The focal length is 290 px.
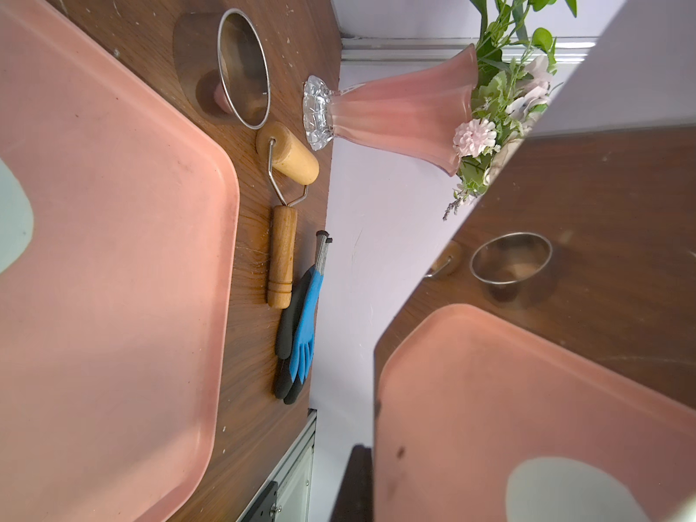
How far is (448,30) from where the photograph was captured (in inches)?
22.16

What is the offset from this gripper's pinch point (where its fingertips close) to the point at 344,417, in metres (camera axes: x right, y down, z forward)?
(-0.010, 0.266, 0.530)

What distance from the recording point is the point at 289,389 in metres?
0.422

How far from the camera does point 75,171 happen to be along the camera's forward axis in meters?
0.160

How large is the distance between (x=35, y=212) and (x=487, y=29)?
0.450 meters

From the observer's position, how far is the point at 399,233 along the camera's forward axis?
0.601 meters

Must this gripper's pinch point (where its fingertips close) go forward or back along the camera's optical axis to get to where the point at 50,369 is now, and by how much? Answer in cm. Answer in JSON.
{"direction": "forward", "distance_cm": 6.0}

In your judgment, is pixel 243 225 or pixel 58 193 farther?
pixel 243 225

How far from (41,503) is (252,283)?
21.5cm

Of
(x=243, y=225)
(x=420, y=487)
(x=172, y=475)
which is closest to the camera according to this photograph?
(x=420, y=487)

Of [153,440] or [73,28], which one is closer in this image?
[73,28]

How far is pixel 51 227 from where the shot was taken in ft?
0.494

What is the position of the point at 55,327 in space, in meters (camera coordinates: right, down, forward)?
(-0.149, 0.032, 0.153)

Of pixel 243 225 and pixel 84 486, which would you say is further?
pixel 243 225

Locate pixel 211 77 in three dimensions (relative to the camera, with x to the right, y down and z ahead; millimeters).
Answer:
(-103, -128, 233)

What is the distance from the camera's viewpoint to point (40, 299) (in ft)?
0.482

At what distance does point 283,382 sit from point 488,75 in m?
0.446

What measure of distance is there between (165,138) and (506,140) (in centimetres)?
32.6

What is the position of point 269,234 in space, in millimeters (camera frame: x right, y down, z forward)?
(-97, -29, 368)

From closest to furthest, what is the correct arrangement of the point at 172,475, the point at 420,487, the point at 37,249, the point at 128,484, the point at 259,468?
the point at 420,487, the point at 37,249, the point at 128,484, the point at 172,475, the point at 259,468

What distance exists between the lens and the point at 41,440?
14.9 centimetres

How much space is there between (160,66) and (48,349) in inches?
6.87

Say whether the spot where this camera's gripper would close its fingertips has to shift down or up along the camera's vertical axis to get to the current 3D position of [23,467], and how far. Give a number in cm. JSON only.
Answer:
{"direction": "down", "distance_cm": 3.8}

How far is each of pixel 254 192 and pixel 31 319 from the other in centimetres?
21.5

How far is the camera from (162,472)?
0.742 ft

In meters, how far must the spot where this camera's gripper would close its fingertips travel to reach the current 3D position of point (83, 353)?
0.169

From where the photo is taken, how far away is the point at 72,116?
158mm
